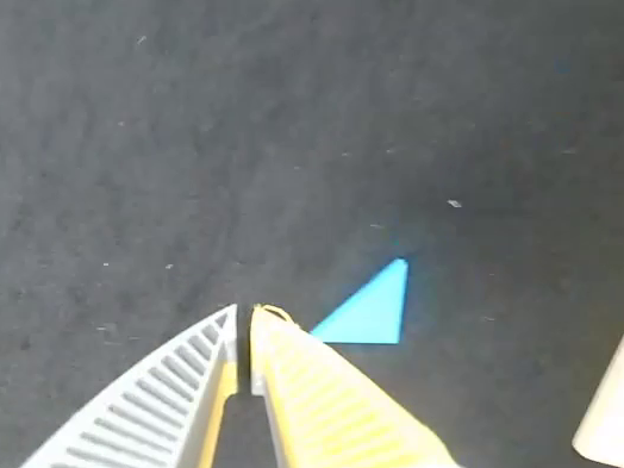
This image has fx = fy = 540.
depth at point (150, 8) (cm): 18
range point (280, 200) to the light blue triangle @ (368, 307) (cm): 5
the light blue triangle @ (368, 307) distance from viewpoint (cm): 21
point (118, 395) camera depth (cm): 9
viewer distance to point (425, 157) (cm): 20
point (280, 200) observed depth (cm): 20
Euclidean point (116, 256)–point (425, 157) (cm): 12
